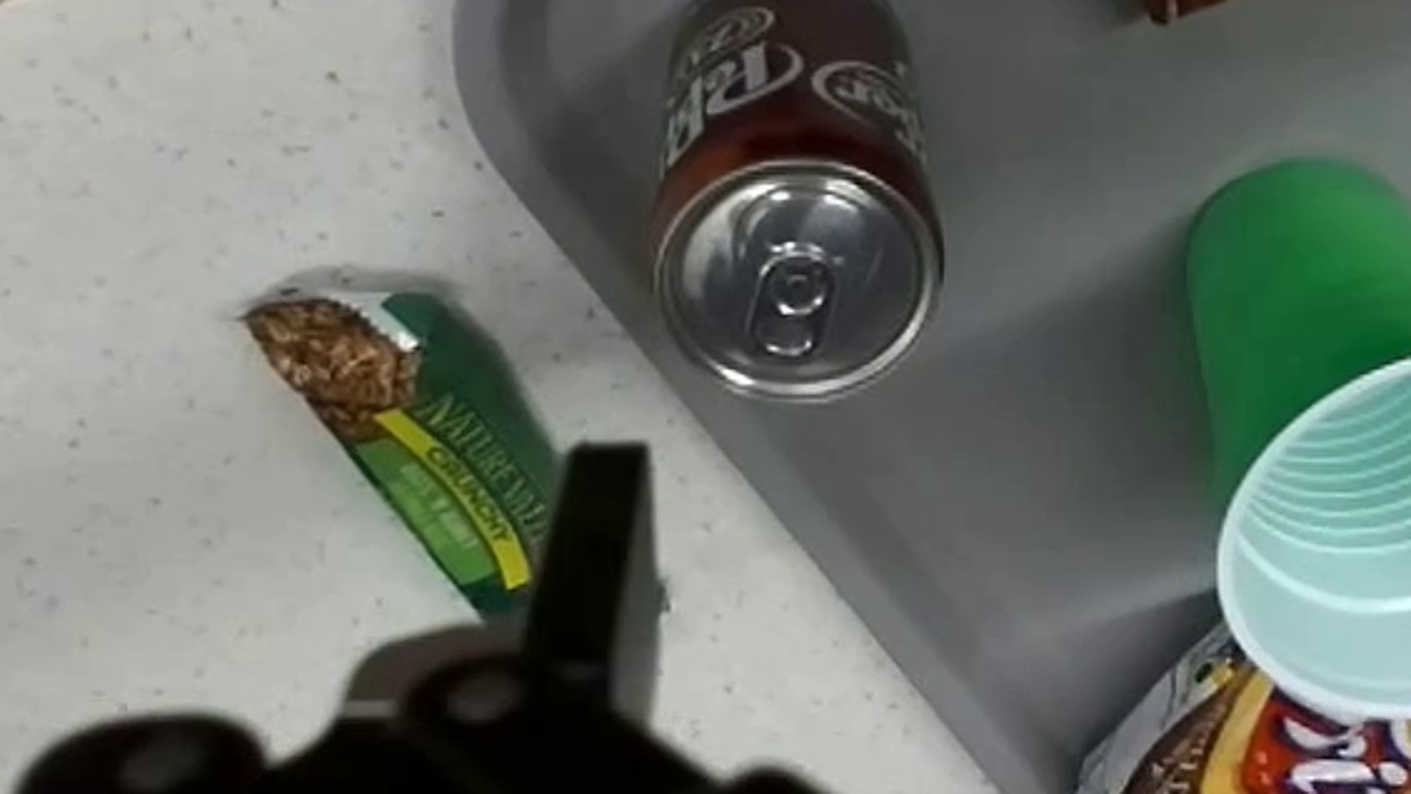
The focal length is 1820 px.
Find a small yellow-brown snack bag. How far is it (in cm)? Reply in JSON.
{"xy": [1309, 770], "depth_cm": 52.3}
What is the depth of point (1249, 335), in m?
0.392
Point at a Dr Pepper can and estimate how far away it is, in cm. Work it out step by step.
Location: (802, 168)
Endpoints: (658, 179), (927, 179)
Size in the image = 927 − 658 = 269 px
Real size ≈ 5.1 cm
Depth = focal length × real size ÷ size in the image = 1820 × 5.1 ÷ 269 = 34.5 cm
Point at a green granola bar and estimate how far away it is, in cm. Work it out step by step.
Location: (450, 443)
Endpoints: (366, 475), (504, 360)
Size in the image = √((504 − 366)² + (475 − 360)²) = 180 px
Real size ≈ 4.5 cm
Depth = focal length × real size ÷ size in the image = 1820 × 4.5 ÷ 180 = 45.5 cm
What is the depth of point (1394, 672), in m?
0.389
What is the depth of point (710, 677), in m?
0.535
